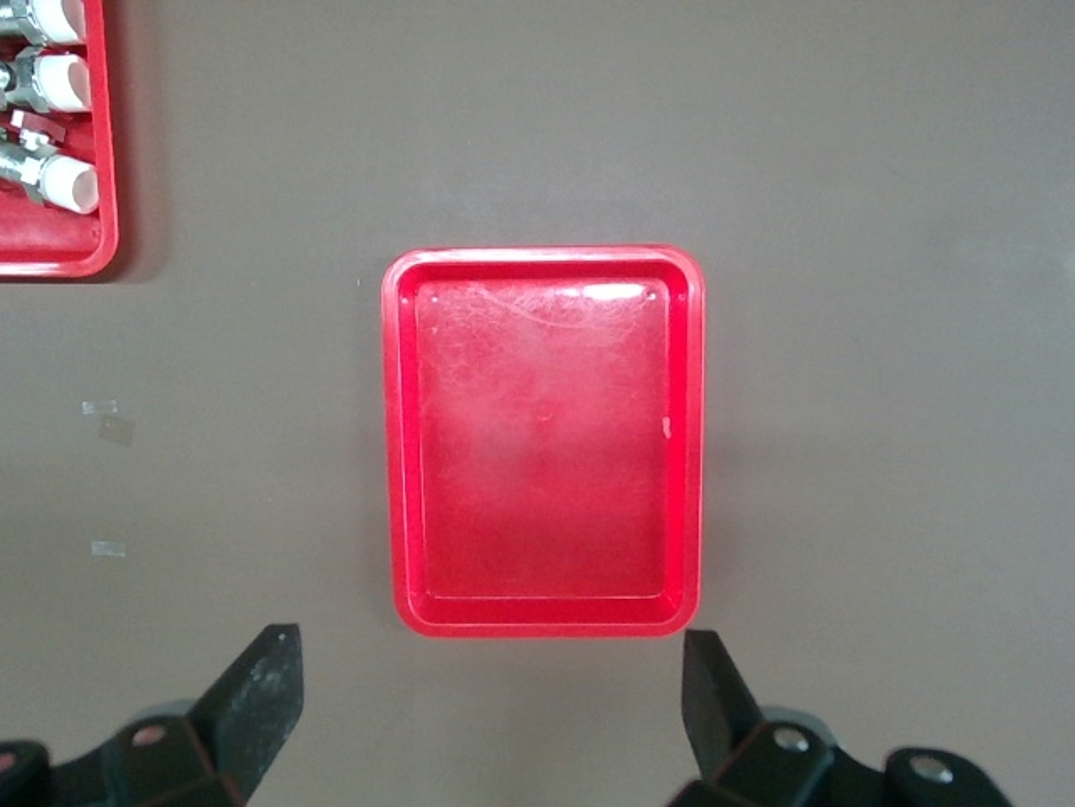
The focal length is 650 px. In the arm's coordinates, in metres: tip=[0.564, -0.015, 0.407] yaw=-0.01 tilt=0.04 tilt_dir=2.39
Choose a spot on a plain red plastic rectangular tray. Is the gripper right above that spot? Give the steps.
Plain red plastic rectangular tray: at (543, 369)
Where the gripper would land: (539, 432)
Offset right in the image ≈ 0.004 m
Offset up in the image ≈ 0.056 m
Image right, in the arm's axes = (cos(yaw), sin(yaw)) = (cos(-0.01), sin(-0.01)) = (1.000, -0.010)
Image up, in the arm's axes = (-sin(yaw), cos(yaw)) = (0.010, 1.000)
Move = offset right * image right + offset up * image up = 0.004 * (1.000, -0.010) + 0.056 * (0.010, 1.000) = (0.005, 0.056) m
Target = tip + move = (0.564, -0.015) + (0.005, 0.056) = (0.569, 0.041) m
Distance to move = sqrt(0.005^2 + 0.056^2) = 0.056 m
Lined up (within 0.02 m)? 0.056 >= 0.02, so no
